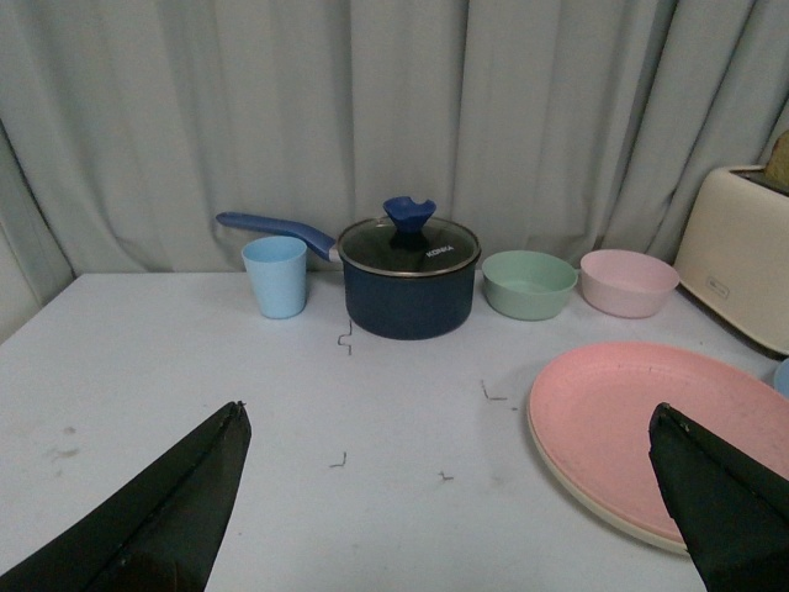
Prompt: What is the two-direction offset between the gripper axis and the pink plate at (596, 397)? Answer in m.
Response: right: 0.19 meters and down: 0.25 meters

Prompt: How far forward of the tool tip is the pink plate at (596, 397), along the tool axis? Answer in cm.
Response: 29 centimeters

